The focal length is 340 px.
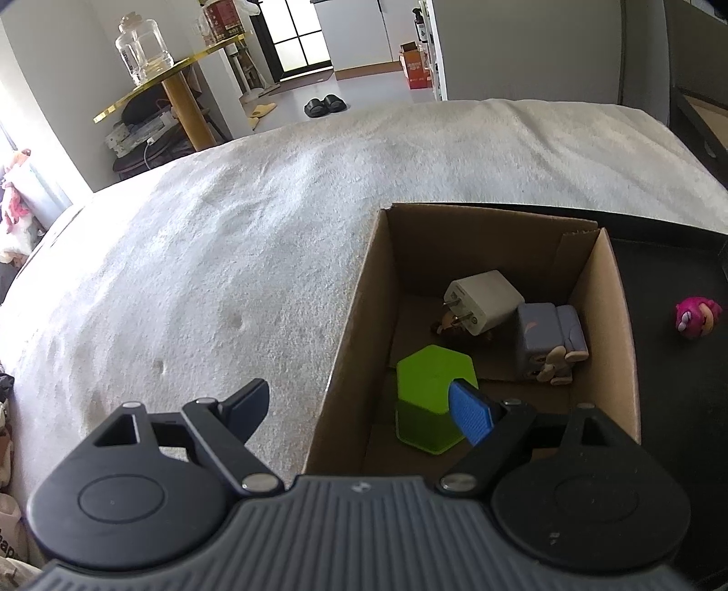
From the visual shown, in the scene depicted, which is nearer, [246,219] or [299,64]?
[246,219]

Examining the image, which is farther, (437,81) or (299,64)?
(299,64)

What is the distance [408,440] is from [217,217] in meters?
0.42

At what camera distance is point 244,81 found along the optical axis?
2448mm

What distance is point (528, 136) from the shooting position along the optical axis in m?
0.42

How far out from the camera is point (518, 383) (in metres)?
0.21

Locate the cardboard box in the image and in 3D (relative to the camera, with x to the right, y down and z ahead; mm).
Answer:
(605, 328), at (140, 15, 154)

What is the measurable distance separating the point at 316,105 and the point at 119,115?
1.13m

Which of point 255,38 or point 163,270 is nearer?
point 163,270

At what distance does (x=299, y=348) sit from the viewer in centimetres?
27.6

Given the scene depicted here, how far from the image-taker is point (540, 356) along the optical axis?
18.1 cm

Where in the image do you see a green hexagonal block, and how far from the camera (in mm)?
[430, 400], 169 mm

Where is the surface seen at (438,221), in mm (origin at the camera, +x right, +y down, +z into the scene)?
(51, -51, 207)

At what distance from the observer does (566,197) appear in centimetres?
32.8

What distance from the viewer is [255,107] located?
7.404 ft

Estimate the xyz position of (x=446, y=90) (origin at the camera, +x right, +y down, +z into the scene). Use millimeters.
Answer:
(396, -947, 1263)

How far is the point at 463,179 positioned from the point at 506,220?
0.23 meters

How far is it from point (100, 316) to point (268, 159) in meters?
0.39

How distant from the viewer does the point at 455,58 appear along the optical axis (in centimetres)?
111.5
